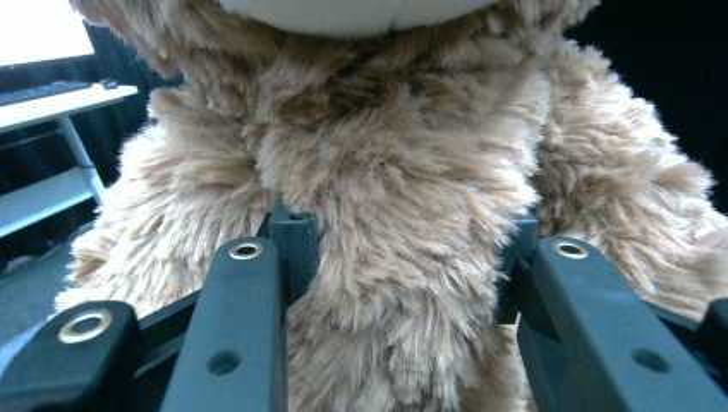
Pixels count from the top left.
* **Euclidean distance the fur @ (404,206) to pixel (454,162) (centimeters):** 1.5
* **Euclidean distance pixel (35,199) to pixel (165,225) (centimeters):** 202.3
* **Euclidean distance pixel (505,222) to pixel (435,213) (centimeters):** 1.5
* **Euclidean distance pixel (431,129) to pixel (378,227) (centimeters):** 2.5
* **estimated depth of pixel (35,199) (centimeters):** 159.1
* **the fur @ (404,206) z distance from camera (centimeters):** 8.1
